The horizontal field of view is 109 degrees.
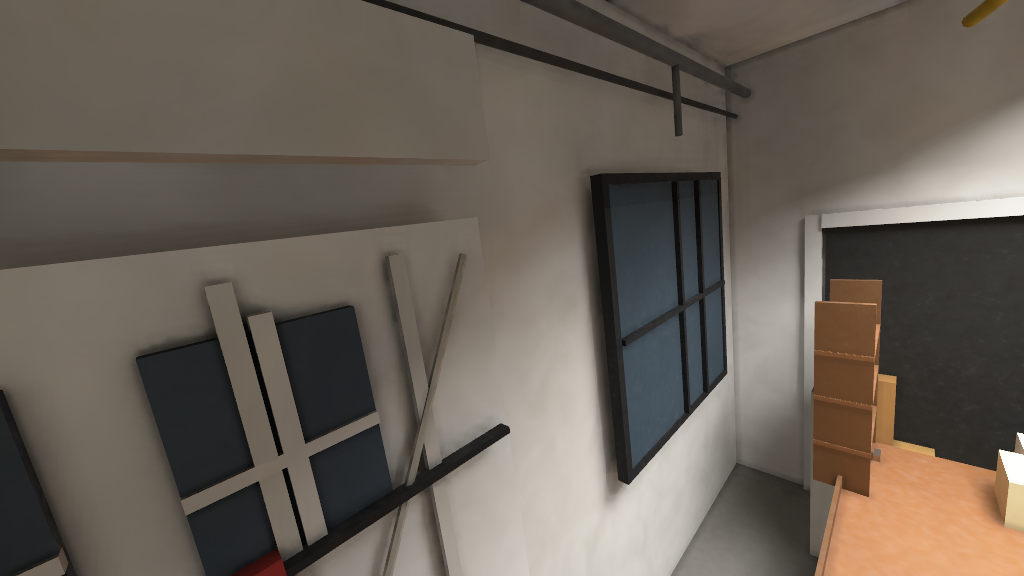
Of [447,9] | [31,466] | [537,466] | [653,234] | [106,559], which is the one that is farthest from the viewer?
[653,234]

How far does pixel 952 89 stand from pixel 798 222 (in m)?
1.033

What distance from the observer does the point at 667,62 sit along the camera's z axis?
6.444ft

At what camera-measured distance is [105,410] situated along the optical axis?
606 millimetres

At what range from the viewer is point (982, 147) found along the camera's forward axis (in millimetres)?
2173

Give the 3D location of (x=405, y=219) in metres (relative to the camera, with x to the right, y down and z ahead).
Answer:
(-0.327, -0.210, 1.129)

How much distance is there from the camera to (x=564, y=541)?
5.712ft

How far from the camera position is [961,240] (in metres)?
2.292

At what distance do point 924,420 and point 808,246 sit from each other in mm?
1417

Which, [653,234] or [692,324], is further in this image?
[692,324]

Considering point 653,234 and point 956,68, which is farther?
point 956,68

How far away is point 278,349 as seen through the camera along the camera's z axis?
73.7 centimetres

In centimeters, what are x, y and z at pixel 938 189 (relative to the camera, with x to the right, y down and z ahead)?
(270.0, -62.4, 232.8)

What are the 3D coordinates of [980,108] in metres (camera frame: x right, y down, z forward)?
(2.739, -1.049, 2.149)

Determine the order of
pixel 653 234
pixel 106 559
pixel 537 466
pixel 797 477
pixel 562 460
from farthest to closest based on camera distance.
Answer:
pixel 797 477 > pixel 653 234 > pixel 562 460 > pixel 537 466 > pixel 106 559

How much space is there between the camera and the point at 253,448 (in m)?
0.714

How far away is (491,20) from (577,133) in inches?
23.04

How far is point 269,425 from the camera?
0.731 metres

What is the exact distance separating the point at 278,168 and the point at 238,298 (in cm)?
35.9

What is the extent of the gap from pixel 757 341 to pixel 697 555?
1.786 metres

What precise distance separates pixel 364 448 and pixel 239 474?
0.243 metres

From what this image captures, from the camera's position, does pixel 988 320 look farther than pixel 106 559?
Yes

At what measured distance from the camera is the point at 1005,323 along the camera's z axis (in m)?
2.239
